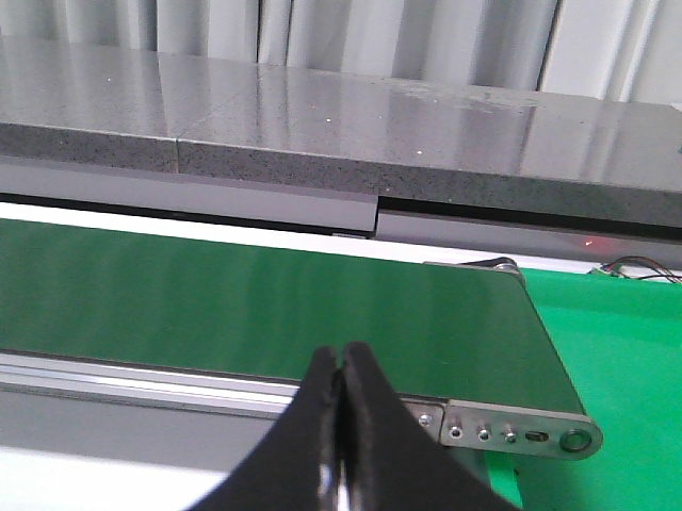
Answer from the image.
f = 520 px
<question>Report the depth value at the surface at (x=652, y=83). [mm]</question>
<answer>1058mm.</answer>
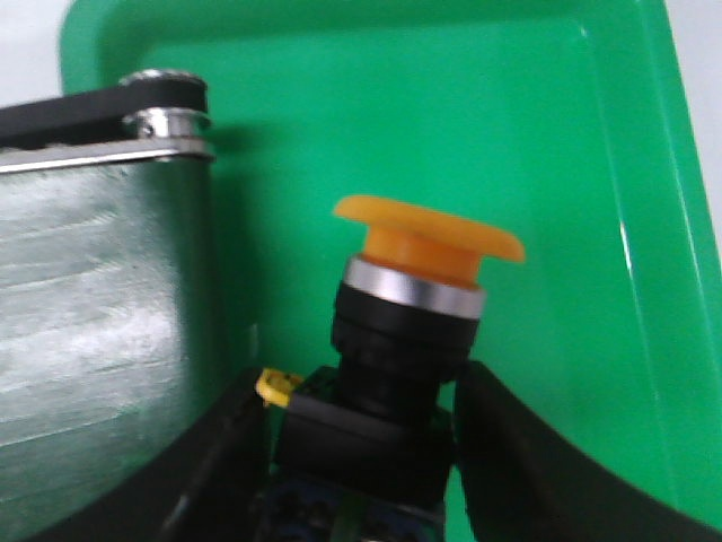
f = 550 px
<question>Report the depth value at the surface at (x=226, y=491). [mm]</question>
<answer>71mm.</answer>
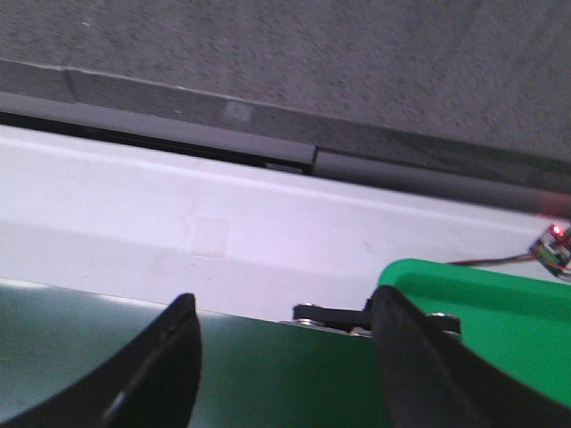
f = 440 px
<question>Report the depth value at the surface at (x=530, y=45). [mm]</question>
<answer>472mm.</answer>
